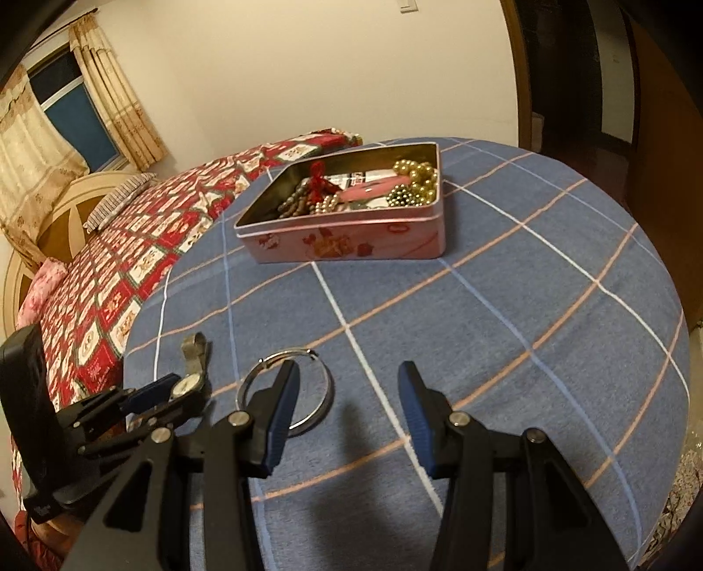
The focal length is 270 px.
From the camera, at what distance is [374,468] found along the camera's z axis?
12.2cm

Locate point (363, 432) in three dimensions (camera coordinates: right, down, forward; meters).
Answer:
(0.011, 0.075, 0.138)

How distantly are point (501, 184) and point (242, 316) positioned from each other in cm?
30.4

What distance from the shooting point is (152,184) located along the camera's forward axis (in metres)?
1.389

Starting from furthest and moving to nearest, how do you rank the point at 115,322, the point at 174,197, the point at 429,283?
the point at 174,197 → the point at 115,322 → the point at 429,283

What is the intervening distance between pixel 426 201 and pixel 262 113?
72.11 inches

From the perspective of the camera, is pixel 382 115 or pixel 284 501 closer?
pixel 284 501

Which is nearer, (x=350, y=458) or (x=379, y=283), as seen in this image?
(x=350, y=458)

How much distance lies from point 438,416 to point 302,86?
1.751m

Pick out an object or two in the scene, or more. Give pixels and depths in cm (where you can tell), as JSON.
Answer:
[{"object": "bangle", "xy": [317, 387]}, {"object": "watch", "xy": [189, 374], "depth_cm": 19.7}]

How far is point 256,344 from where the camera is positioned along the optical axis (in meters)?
0.205

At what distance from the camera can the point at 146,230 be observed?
57.3 cm

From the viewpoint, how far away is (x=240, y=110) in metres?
1.501

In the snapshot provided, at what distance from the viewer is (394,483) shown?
0.367 feet

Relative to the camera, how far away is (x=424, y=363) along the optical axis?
6.08 inches

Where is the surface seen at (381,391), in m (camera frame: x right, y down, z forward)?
(0.022, 0.054, 0.152)

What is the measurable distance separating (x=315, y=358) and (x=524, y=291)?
0.512ft

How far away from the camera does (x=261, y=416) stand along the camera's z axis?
0.258ft
